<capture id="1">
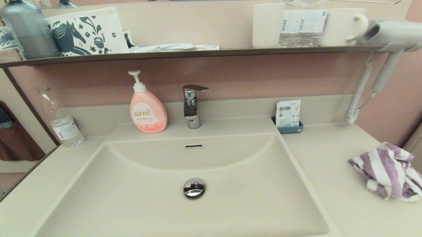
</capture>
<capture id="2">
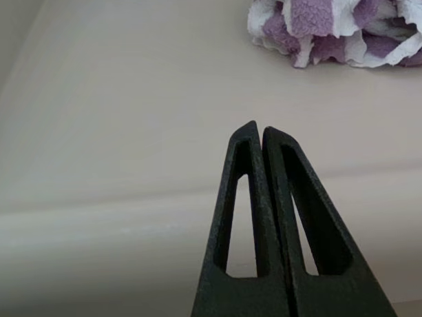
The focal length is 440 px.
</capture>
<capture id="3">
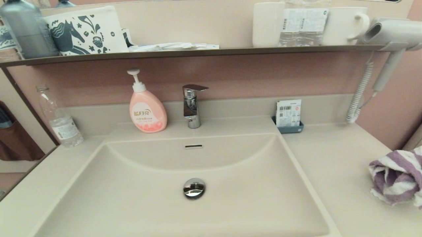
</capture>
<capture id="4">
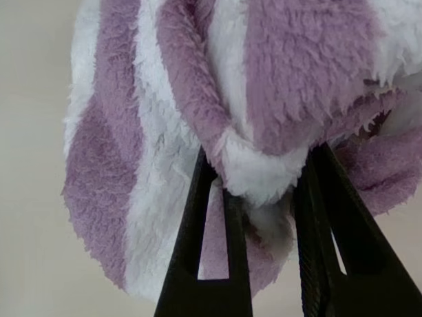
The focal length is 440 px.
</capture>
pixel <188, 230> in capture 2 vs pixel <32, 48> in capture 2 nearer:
pixel <188, 230> in capture 2
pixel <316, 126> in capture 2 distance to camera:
9.1 inches
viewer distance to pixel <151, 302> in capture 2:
7.9 inches
